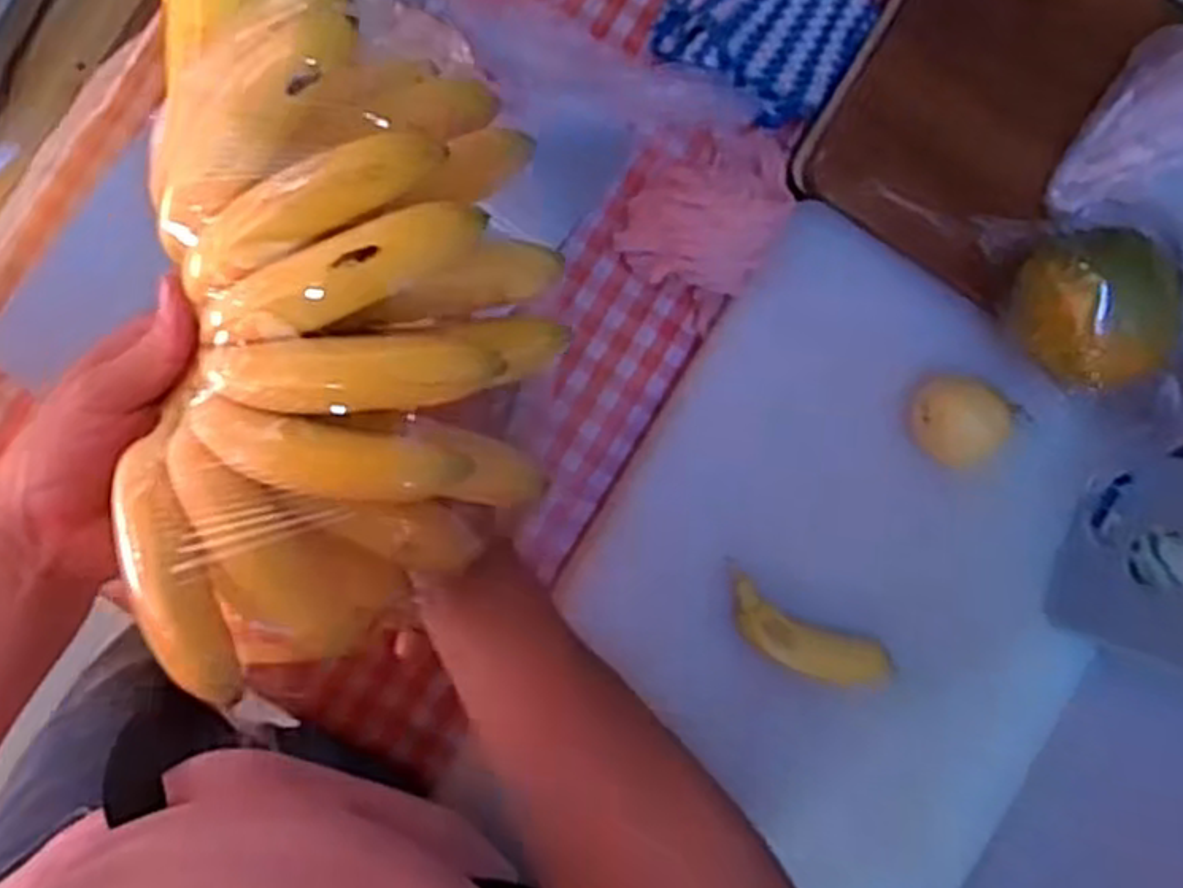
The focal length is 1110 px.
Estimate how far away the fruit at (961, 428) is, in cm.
64.3
